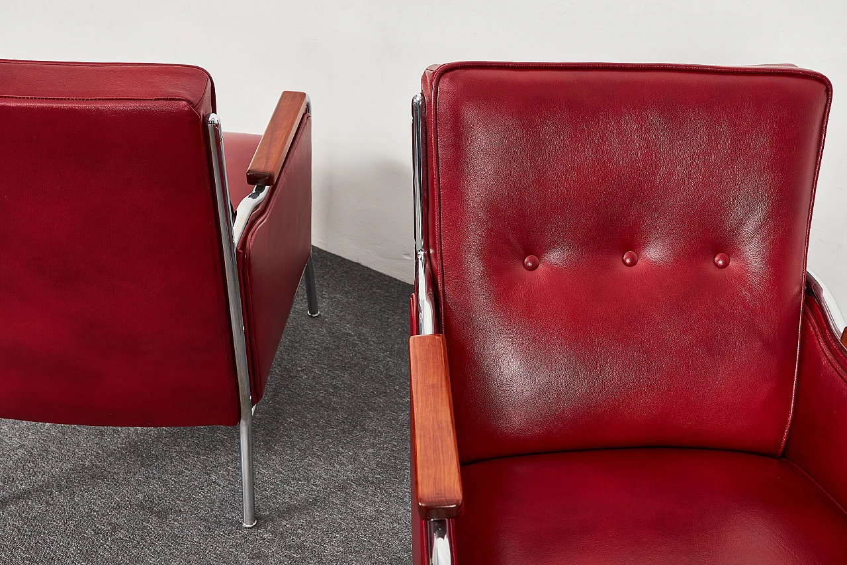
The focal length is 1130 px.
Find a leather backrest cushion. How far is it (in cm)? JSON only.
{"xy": [582, 236], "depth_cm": 148.8}
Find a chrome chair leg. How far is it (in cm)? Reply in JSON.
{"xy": [247, 470], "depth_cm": 174.8}
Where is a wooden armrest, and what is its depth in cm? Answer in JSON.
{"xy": [433, 430], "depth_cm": 126.1}
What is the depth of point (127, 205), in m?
1.413
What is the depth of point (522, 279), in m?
1.486
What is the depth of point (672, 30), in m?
1.832
